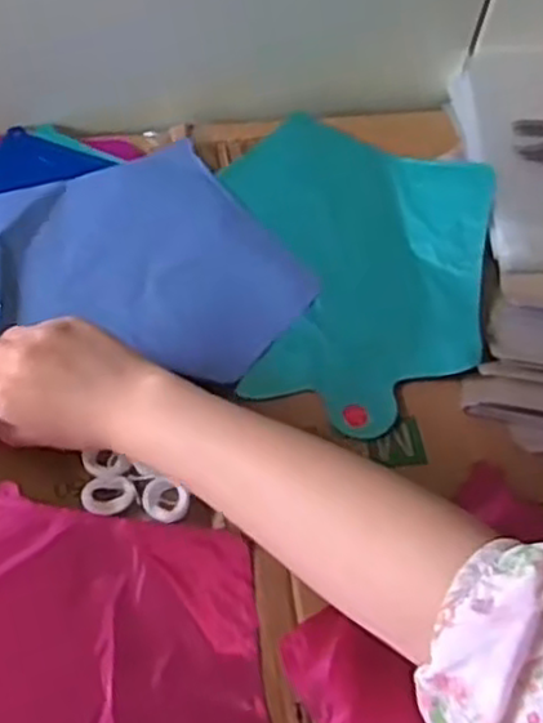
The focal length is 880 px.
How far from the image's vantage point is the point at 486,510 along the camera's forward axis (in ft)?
1.782

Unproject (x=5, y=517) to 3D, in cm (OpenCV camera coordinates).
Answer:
(-15.3, 9.0, 50.0)

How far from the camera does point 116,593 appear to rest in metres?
0.481

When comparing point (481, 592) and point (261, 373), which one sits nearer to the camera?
point (481, 592)

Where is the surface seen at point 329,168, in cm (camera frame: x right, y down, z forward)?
(4.4, -14.6, 67.1)

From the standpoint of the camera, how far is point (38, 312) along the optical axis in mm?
567

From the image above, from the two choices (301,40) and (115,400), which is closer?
(115,400)

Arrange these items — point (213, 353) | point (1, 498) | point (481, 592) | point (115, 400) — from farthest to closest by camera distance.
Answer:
point (213, 353) > point (1, 498) > point (115, 400) > point (481, 592)

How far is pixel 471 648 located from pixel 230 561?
0.194 m

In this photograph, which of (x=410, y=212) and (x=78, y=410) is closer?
(x=78, y=410)

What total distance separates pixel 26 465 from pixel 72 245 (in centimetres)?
16.7

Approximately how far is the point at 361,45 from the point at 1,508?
1.471 ft

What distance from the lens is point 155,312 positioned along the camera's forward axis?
22.69 inches

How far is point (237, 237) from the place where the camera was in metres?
0.617

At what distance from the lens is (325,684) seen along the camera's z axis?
1.554 feet

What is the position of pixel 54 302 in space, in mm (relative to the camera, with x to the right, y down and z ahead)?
(-143, -39, 574)

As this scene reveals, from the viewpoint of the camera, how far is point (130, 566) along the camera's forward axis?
0.489m

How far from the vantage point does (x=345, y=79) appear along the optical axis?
717 mm

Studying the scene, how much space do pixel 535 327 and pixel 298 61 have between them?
0.942ft

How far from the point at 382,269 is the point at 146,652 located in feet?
0.996

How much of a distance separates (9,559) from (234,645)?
0.134 meters

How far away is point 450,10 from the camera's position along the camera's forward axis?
2.214ft

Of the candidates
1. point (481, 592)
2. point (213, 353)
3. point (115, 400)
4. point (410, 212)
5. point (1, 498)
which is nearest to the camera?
point (481, 592)
